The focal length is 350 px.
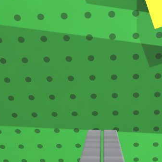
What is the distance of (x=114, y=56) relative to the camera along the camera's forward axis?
281 mm

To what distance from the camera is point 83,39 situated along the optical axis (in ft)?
0.91

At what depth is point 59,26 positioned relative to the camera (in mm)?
272

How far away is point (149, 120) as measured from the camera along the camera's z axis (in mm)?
309

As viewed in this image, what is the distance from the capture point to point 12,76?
0.30 m

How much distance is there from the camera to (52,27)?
0.896 feet

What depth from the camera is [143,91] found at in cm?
29.4

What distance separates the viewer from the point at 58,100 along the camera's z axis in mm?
306
